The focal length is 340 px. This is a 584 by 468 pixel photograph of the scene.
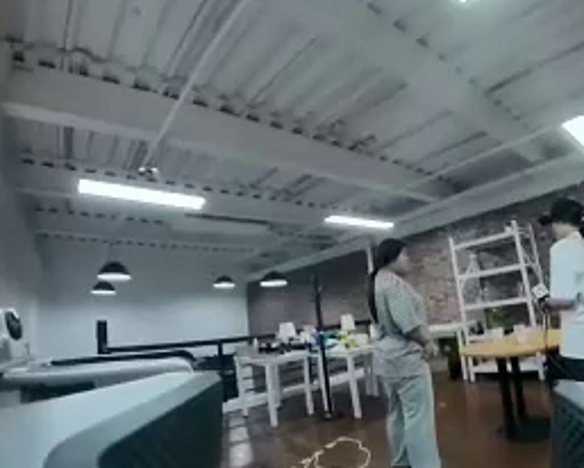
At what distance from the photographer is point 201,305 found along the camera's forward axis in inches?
269.05

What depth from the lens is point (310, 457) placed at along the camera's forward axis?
8.509ft

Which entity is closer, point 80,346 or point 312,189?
point 312,189

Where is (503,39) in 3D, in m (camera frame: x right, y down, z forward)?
(1.438, -1.403, 1.922)

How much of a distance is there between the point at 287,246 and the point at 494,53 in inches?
194.97

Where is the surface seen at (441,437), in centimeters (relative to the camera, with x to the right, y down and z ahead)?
(114.2, 169.7, 241.9)

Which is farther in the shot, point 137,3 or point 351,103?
point 351,103

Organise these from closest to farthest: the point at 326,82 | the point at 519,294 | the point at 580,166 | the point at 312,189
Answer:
the point at 326,82, the point at 580,166, the point at 519,294, the point at 312,189

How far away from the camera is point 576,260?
1.313 metres

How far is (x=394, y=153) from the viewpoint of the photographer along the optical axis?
383.3cm

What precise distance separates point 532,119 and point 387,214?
3.122m

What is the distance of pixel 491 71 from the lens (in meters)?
2.276

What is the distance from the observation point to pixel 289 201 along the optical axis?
5356mm

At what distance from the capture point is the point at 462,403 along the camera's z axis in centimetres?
311.5

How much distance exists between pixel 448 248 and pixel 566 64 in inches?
130.13

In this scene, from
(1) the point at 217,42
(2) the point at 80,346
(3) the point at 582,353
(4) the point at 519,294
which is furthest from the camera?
(2) the point at 80,346

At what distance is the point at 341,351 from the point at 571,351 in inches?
101.55

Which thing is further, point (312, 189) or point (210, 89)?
point (312, 189)

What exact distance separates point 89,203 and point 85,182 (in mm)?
2317

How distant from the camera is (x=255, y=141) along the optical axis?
3091mm

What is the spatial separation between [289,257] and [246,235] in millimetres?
908

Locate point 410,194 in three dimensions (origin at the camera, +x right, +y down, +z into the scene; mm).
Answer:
(1545, -527, 4339)

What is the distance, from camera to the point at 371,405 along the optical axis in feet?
12.411
